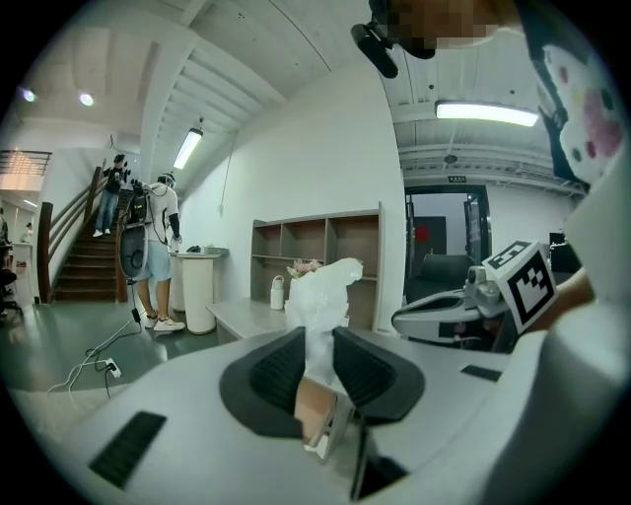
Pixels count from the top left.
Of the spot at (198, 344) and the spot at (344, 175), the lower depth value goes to the spot at (344, 175).
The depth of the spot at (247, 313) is 788 millimetres.
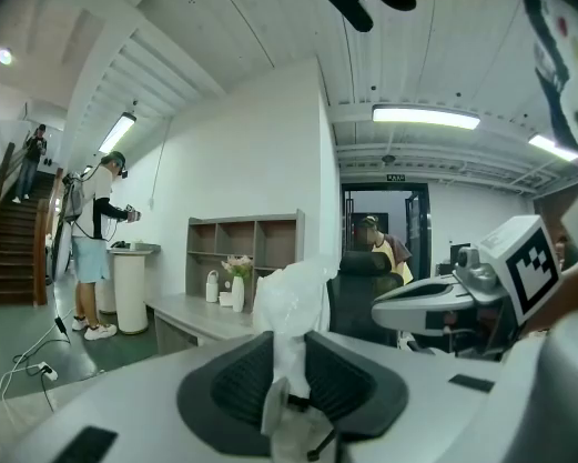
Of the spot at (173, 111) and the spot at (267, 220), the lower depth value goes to the spot at (267, 220).
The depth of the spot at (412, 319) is 123 millimetres.
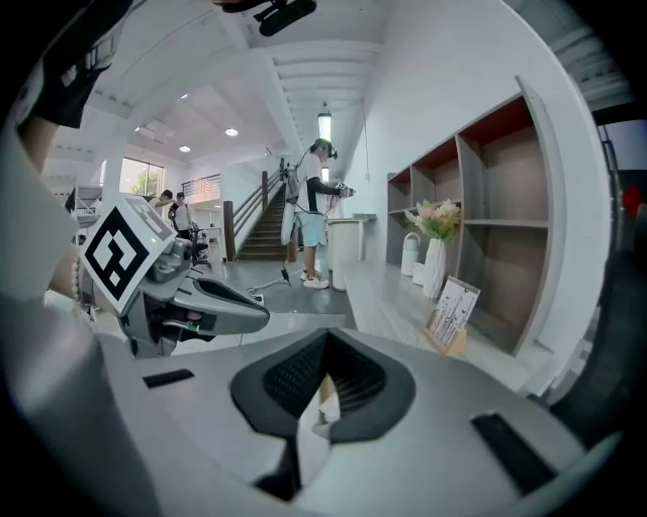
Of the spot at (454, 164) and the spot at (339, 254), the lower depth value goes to the spot at (454, 164).
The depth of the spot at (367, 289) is 586 millimetres.
